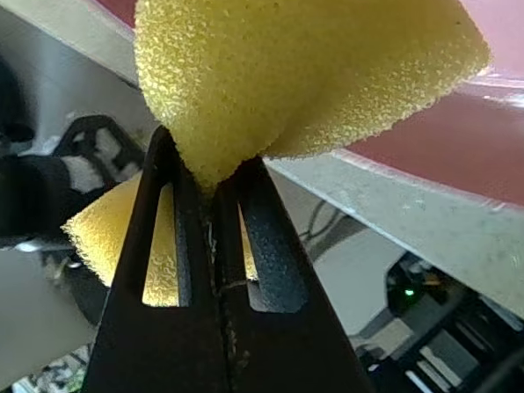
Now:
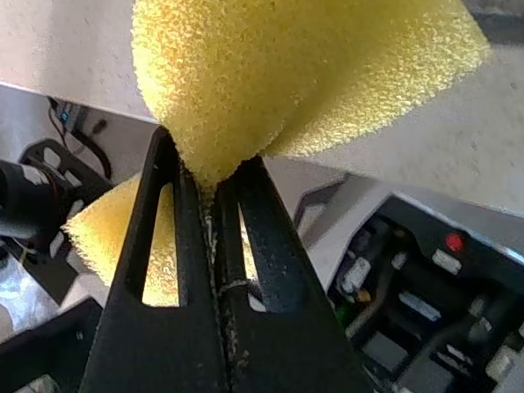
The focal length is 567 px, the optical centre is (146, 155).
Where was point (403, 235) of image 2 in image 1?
hidden
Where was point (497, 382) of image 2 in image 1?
out of view
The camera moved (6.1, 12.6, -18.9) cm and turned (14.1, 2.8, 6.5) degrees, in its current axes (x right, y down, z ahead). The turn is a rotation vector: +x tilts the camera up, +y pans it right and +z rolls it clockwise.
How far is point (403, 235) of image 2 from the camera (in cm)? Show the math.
Match in image 1: hidden, so can't triangulate
Depth ≈ 106.1 cm
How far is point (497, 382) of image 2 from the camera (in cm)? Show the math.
Match in image 1: out of view, so can't triangulate
Depth ≈ 97.7 cm
